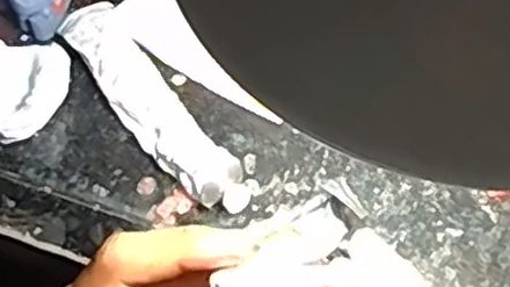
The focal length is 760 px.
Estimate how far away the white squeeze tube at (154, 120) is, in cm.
46.5
